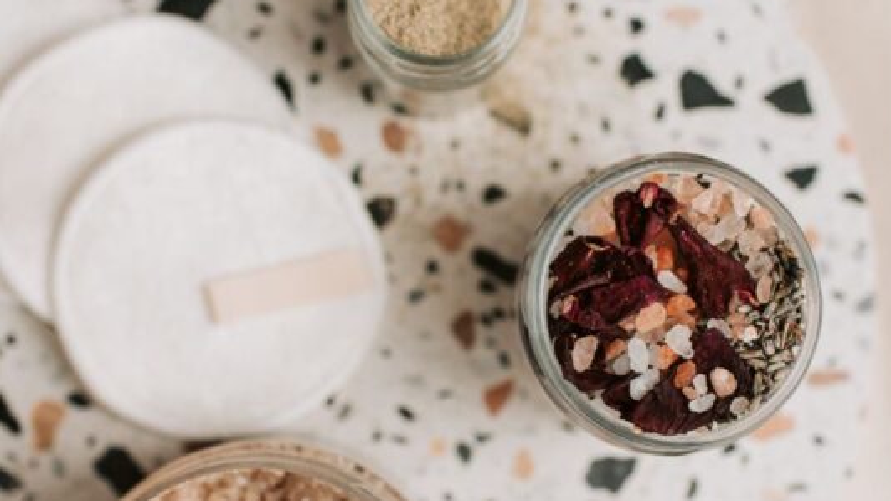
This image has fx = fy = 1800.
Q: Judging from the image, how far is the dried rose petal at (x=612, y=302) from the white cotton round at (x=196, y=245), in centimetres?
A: 10.8 cm
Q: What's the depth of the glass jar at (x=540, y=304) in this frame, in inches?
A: 15.6 in
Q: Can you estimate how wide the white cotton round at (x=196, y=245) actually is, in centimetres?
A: 8.0 cm
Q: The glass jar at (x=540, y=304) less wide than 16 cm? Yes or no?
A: Yes
